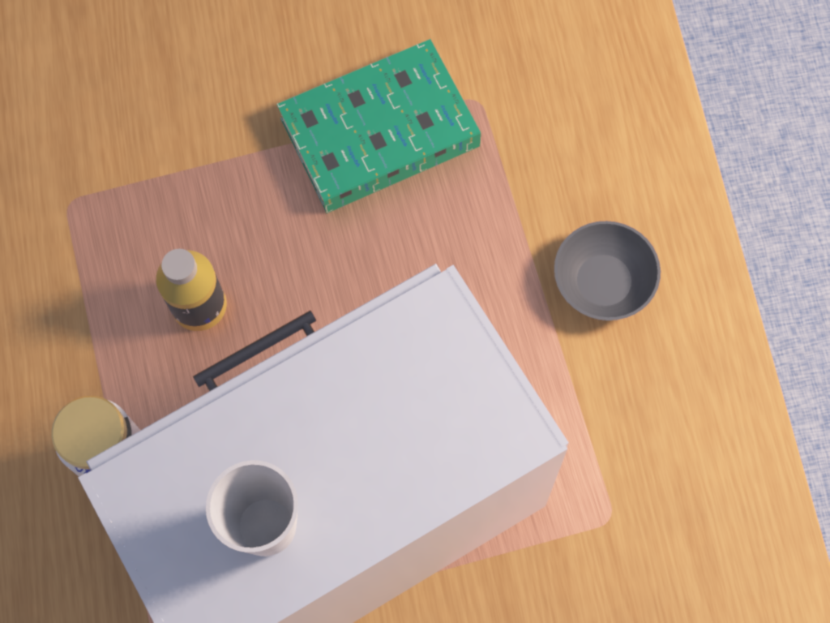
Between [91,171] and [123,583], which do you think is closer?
[123,583]

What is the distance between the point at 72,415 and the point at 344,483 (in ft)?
0.890

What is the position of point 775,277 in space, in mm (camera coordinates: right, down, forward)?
(560, -54, 2130)

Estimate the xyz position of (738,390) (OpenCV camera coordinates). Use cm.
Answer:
(31.0, 7.6, 131.1)

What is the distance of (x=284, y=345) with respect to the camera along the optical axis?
1.334 m

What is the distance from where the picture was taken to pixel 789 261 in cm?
213.8

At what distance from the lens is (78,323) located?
1346 mm

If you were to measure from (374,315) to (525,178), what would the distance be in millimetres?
355

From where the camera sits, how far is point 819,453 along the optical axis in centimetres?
203.9

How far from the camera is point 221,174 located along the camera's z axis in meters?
1.394

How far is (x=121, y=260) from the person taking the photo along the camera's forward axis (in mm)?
1366

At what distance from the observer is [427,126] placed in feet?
4.501

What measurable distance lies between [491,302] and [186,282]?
0.300 meters

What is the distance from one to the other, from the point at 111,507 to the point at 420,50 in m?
0.594

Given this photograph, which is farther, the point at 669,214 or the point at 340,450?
the point at 669,214

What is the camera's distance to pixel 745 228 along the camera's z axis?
7.077ft

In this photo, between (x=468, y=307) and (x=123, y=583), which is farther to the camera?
(x=123, y=583)
